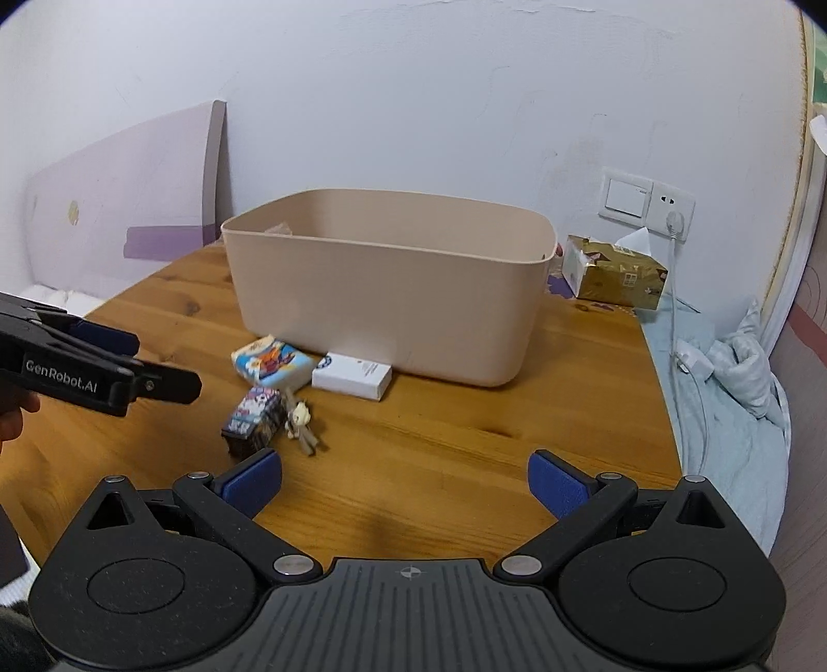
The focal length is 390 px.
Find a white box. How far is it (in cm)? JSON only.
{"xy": [352, 375], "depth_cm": 30.4}
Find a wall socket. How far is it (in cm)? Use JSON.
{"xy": [646, 199], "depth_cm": 51.7}
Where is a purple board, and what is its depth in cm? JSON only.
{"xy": [119, 228], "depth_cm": 81.1}
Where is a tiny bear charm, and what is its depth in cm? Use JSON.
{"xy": [301, 419], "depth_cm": 25.6}
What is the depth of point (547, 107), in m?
0.498
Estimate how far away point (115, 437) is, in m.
0.246
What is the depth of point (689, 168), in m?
0.459
